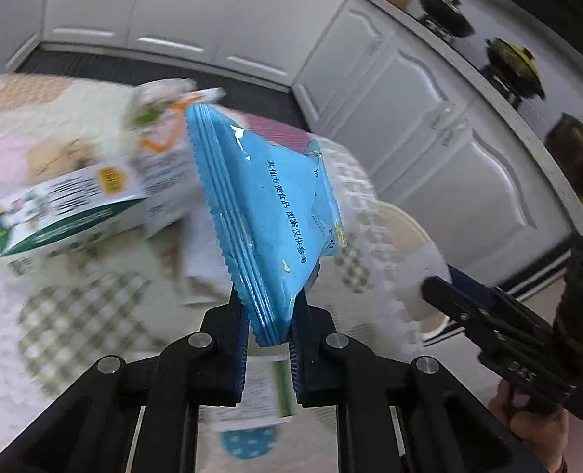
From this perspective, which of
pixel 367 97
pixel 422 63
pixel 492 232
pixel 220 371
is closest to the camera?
pixel 220 371

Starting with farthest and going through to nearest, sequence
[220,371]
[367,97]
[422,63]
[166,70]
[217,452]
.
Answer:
[166,70] → [367,97] → [422,63] → [217,452] → [220,371]

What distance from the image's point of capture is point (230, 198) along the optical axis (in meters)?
0.093

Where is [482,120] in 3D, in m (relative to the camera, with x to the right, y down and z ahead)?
(0.524, -0.299, 0.637)

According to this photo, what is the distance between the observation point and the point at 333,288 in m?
0.291

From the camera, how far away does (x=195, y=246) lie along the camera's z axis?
0.714 ft

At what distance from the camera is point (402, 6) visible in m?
1.210

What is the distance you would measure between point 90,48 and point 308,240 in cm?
152.4

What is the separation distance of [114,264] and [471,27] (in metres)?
1.463

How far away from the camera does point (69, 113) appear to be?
9.05 inches

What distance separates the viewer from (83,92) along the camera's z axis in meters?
0.251

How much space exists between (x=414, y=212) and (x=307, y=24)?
104.8cm

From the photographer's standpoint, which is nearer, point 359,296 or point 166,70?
point 359,296

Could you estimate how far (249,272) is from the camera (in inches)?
3.77

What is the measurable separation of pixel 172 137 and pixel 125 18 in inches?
49.69

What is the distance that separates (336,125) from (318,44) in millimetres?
522

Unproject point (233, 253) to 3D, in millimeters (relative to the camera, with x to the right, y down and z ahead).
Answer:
(-19, 6, 95)

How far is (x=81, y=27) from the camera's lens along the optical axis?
32.76 inches

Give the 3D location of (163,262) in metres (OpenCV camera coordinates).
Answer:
(-0.100, 0.022, 0.218)

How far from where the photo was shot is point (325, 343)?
3.17 inches

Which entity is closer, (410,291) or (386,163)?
(410,291)

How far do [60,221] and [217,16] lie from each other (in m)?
1.342

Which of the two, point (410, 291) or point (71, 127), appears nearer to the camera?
point (410, 291)
